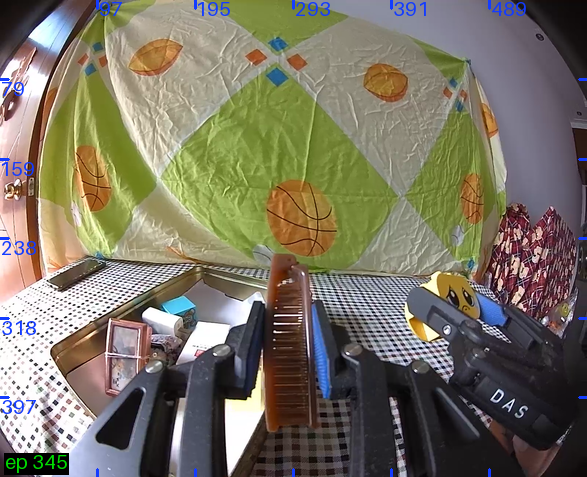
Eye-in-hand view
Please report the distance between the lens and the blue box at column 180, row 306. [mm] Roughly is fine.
Approximately 254mm
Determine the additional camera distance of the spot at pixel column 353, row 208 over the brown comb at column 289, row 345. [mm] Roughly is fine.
Approximately 363mm
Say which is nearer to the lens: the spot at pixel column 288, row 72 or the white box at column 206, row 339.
The white box at column 206, row 339
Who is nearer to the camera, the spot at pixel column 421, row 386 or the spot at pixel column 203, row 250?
The spot at pixel column 421, row 386
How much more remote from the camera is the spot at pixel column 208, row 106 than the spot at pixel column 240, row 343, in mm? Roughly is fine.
Approximately 281mm
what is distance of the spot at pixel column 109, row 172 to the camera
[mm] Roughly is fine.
Approximately 367mm
